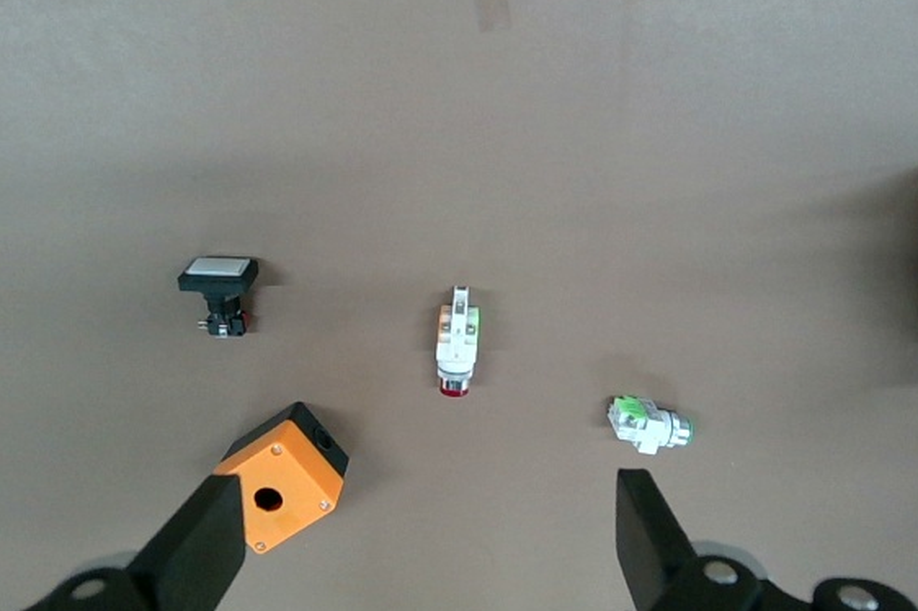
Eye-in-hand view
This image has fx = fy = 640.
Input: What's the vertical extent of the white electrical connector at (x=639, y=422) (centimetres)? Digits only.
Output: 3.6
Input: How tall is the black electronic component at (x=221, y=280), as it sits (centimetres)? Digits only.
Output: 3.3
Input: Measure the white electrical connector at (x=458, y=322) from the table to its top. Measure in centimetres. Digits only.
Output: 3.4
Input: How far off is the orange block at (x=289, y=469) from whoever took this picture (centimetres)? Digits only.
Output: 46.8
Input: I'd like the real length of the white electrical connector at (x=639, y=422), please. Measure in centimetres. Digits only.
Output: 6.7
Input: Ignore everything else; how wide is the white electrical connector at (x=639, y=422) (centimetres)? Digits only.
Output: 3.8
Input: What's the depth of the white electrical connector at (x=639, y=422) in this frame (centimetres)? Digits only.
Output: 49.7
